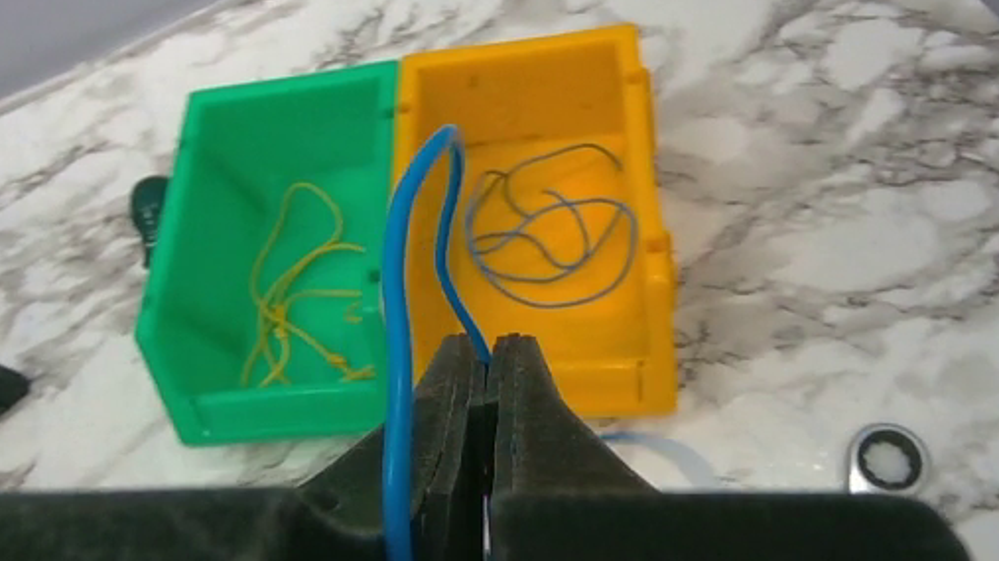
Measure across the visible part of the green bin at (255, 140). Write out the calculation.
Real size ≈ 18.5 cm
Opposite edges: (257, 440), (271, 80)
Size in the image = sqrt((271 - 257)^2 + (440 - 80)^2) = 360 px
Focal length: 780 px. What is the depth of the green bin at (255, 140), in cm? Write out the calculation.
Depth = focal length * real size / size in the image = 780 * 18.5 / 360 = 40.1 cm
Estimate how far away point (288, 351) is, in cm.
41.7
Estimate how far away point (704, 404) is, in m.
0.363
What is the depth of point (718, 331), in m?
0.377
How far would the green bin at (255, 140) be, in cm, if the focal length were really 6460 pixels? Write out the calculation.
Depth = focal length * real size / size in the image = 6460 * 18.5 / 360 = 332.0 cm
